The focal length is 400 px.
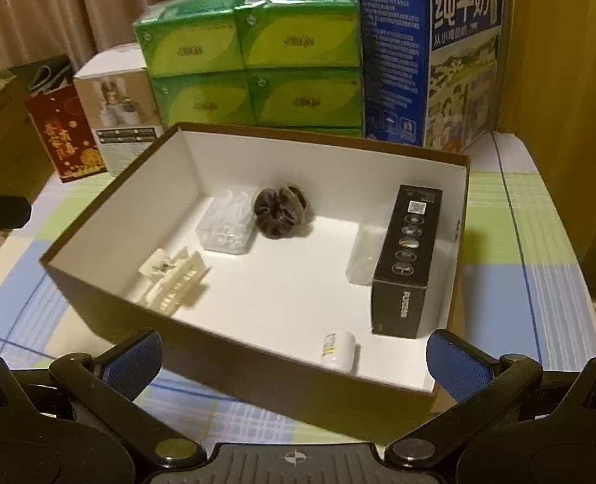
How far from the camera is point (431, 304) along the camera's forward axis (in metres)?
0.354

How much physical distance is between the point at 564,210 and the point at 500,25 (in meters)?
0.403

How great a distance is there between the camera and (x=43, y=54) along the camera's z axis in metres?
1.360

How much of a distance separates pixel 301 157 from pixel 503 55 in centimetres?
36.2

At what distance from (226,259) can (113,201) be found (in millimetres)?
140

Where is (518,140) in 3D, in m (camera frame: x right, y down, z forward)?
(0.354, -0.162, 0.567)

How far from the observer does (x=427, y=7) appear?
0.338 m

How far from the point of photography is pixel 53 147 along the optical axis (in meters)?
0.545

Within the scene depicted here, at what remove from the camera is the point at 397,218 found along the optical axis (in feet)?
1.164

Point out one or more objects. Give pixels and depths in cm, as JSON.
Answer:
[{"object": "small bottle", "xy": [339, 350], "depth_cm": 33.0}, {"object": "open box", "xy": [209, 365], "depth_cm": 28.7}, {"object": "tabletop", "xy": [529, 262], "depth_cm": 39.9}]

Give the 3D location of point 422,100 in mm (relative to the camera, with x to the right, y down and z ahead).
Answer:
(138, -156, 414)

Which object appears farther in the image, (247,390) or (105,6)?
(105,6)

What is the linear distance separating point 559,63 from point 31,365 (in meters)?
0.813

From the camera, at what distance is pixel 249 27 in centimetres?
39.4

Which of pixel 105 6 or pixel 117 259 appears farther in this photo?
pixel 105 6

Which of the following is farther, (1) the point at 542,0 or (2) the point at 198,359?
(1) the point at 542,0

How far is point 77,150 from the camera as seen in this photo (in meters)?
0.561

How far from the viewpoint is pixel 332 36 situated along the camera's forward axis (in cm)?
38.8
